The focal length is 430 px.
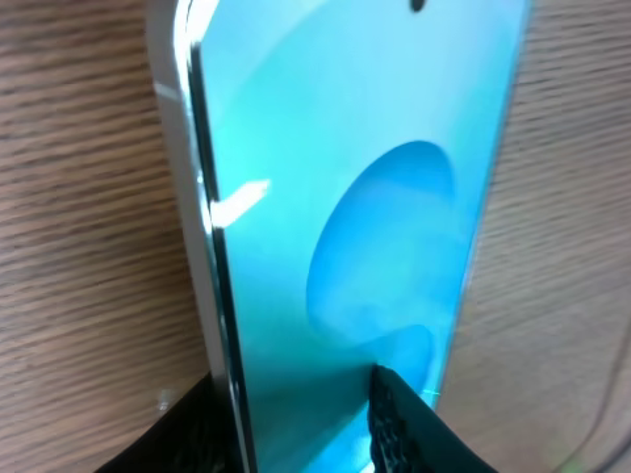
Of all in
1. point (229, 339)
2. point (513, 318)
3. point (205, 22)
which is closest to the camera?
point (205, 22)

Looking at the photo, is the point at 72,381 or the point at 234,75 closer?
the point at 234,75

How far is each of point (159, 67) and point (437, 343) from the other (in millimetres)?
101

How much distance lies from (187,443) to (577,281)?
0.142 metres

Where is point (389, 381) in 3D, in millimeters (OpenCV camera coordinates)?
(15, 29, 85)

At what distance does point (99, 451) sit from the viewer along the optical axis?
103 mm

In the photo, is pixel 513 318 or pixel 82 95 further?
pixel 513 318

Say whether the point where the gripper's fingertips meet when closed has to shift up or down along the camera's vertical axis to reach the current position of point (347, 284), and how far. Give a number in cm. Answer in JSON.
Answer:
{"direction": "up", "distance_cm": 2.4}

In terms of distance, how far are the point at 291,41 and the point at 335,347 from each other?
0.062 m

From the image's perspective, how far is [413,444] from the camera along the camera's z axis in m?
0.065

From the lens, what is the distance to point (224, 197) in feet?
0.227

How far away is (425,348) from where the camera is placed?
0.117 meters

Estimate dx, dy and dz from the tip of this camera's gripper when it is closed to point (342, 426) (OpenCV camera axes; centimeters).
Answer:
(0.9, 1.3, 1.0)

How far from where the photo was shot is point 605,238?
142 mm

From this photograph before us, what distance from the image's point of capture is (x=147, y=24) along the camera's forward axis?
0.063 meters

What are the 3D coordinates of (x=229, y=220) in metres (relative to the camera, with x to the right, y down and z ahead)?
(-0.014, -0.003, 0.071)

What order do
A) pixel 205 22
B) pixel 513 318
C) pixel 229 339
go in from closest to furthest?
pixel 205 22
pixel 229 339
pixel 513 318

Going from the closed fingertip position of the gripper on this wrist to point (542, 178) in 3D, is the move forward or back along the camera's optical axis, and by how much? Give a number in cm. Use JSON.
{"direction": "forward", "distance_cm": 1.9}

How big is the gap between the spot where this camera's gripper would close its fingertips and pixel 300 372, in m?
0.006

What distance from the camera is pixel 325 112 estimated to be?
0.070 m

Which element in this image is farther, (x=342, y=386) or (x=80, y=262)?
(x=342, y=386)

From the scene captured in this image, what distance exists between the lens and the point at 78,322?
83 millimetres

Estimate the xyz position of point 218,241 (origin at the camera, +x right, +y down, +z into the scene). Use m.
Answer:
(-0.017, 0.001, 0.073)

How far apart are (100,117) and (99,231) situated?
21mm

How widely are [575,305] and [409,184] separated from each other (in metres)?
0.110

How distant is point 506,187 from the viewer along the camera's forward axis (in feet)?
0.364
